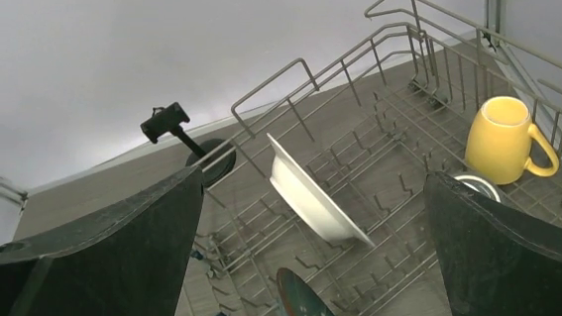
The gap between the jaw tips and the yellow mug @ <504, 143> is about 0.405 metres.
